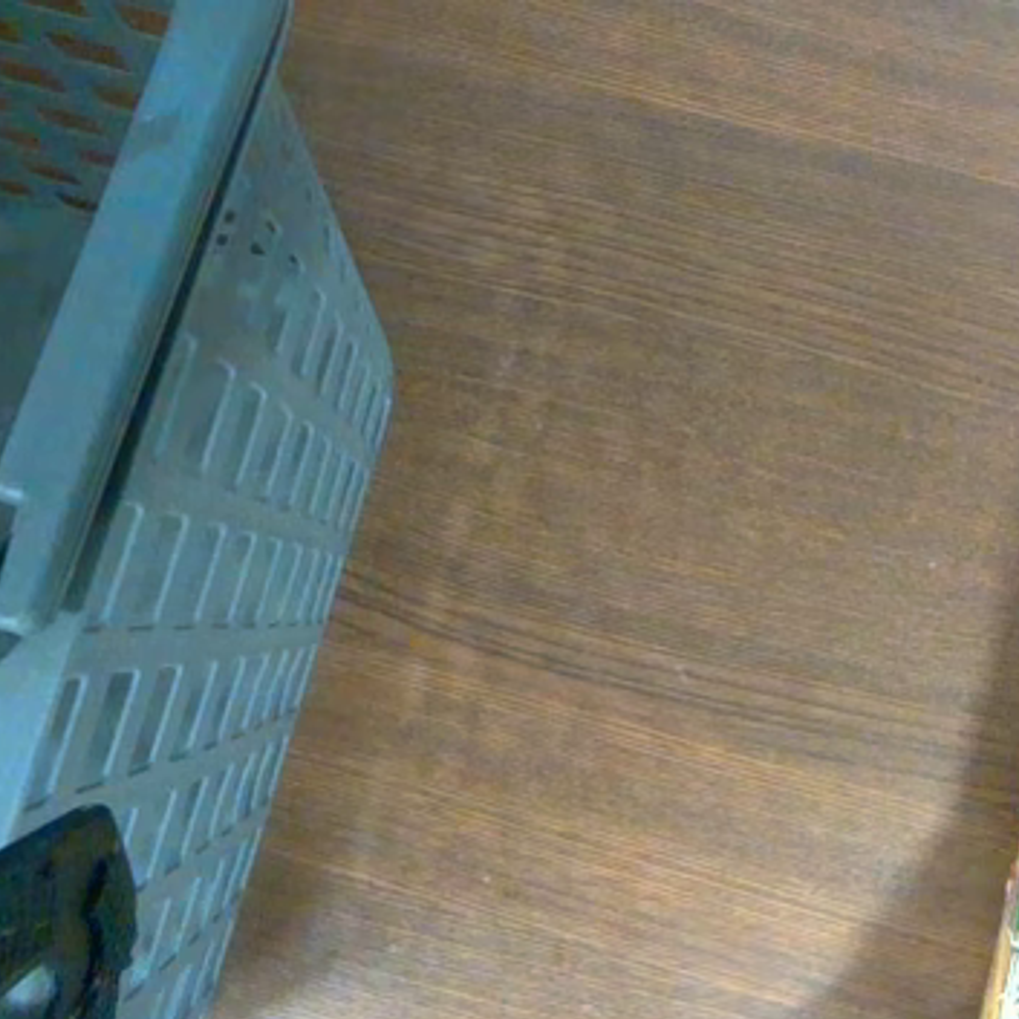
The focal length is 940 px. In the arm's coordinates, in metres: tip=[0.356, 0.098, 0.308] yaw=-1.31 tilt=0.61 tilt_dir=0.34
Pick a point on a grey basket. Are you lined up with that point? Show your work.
Grey basket: pixel (79, 350)
Where the gripper would land if it went straight down: (635, 711)
Gap right in the image ≈ -0.082 m
Gap up in the image ≈ 0.066 m
Image right, in the arm's axes = (cos(yaw), sin(yaw)) = (cos(-1.31), sin(-1.31)) = (0.258, -0.966)
Image up, in the arm's axes = (-sin(yaw), cos(yaw)) = (0.966, 0.258)
Move = gap right × image right + gap up × image up = -0.082 × (0.258, -0.966) + 0.066 × (0.966, 0.258) = (0.043, 0.096) m
Target = tip + move = (0.356, 0.098) + (0.043, 0.096) = (0.399, 0.194) m
Distance to move = √(0.043² + 0.096²) = 0.105 m
Lined up (within 0.02 m)? 0.105 ≥ 0.02, so no
